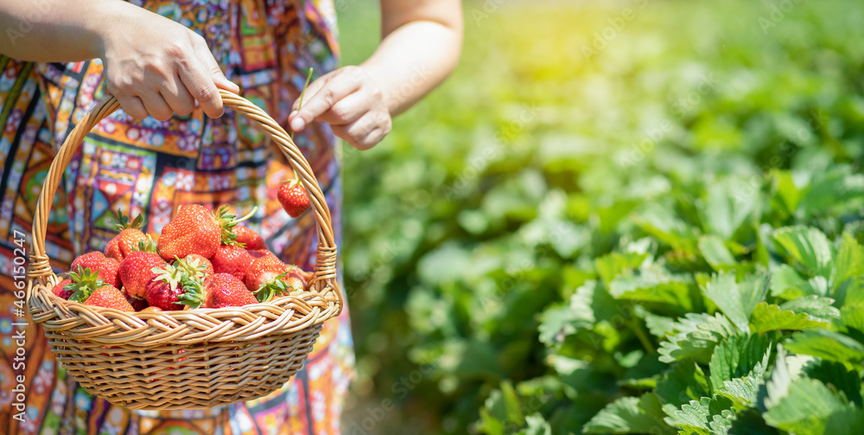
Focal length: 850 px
1. Does a 100 millimeters opening suffice to grasp the woven basket handle at 231,102 across its width? (yes/no)
no
2. Across, is the wicker basket at 187,335 bigger than 100 millimeters? (yes/no)
yes
3. What's the red strawberry at 198,232's width, in mm? A rough figure will do. Answer in a sentence.
The physical width of the red strawberry at 198,232 comes out to 48 millimeters.
